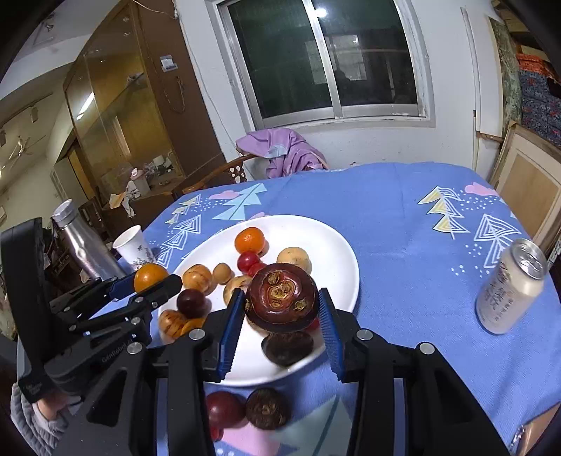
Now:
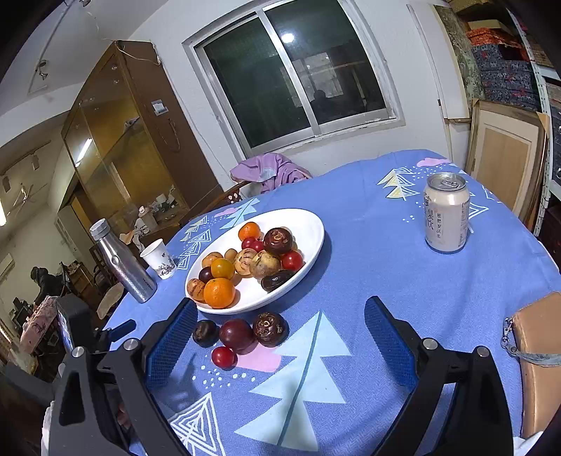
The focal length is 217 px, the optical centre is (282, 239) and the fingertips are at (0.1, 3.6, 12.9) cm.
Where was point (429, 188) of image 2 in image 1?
[511, 261]
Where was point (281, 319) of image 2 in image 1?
[285, 404]
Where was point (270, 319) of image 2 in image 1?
[270, 404]
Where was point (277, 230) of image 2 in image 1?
[283, 273]
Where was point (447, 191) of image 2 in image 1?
[528, 277]
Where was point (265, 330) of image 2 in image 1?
[263, 420]
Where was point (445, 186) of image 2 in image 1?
[529, 267]
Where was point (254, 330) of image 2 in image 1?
[247, 410]
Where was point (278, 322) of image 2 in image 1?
[281, 411]
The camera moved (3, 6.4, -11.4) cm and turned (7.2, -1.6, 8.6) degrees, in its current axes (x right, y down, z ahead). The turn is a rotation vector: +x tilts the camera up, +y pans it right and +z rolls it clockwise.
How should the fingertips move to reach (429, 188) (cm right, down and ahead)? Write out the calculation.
In image 1: (511, 261)
Lens distortion: too large to triangulate
Estimated depth ≈ 21.2 cm
Right of the camera ≈ 17.8 cm
Down from the camera ≈ -6.1 cm
Offset = (right, down, depth) - fingertips = (17.8, -6.1, 21.2) - (0.1, 3.6, 12.9) = (17.7, -9.7, 8.3) cm
Is that point where the fingertips would close? no
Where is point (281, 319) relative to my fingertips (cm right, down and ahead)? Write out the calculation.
In image 1: (285, 404)
Lens distortion: too large to triangulate
Estimated depth ≈ 24.0 cm
Right of the camera ≈ -0.1 cm
Down from the camera ≈ 9.3 cm
Offset = (right, down, depth) - fingertips = (-0.1, 9.3, 24.0) - (0.1, 3.6, 12.9) = (-0.2, 5.7, 11.1) cm
Is that point where the fingertips would close? no
